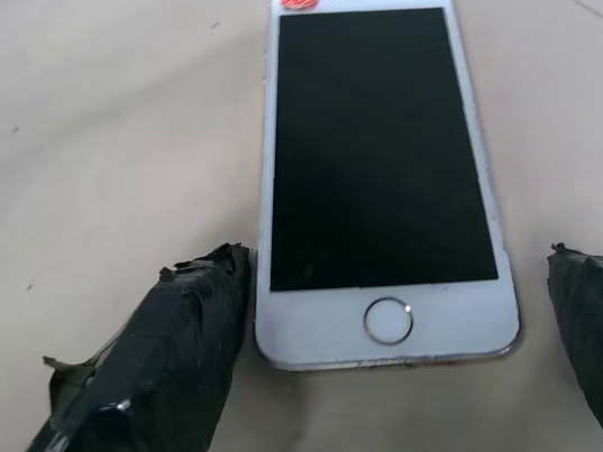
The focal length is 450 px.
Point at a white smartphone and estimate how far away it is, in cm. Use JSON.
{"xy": [383, 266], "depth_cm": 9.7}
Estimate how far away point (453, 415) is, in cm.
9.0
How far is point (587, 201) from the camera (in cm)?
11.2
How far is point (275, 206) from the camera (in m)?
0.103
